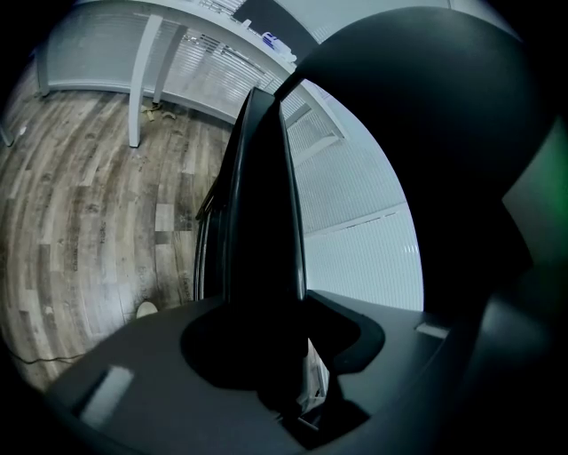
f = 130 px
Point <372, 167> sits 75.2 cm from the camera.
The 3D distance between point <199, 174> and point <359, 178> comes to 107.0 cm.
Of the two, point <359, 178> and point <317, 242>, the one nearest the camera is point <359, 178>.
